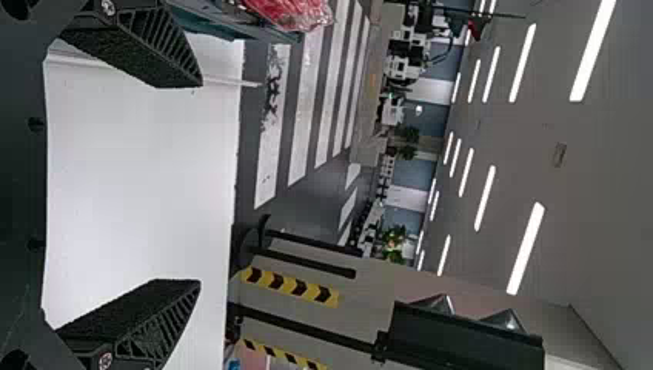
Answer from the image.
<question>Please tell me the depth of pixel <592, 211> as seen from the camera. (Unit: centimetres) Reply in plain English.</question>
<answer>From where the picture was taken, pixel <592, 211> is about 282.6 cm away.</answer>
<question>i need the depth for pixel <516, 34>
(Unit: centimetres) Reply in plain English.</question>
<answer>Along the camera's viewing axis, pixel <516, 34> is 633.9 cm out.</answer>
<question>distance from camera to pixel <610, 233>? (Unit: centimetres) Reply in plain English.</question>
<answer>The distance from the camera to pixel <610, 233> is 253.7 cm.</answer>
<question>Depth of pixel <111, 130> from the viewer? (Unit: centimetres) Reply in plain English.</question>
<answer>In this image, the depth of pixel <111, 130> is roughly 37.0 cm.</answer>
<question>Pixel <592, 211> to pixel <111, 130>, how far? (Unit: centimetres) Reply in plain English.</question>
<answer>Going straight from pixel <592, 211> to pixel <111, 130> covers 352.3 cm.</answer>
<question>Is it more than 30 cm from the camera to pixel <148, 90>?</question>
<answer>yes</answer>
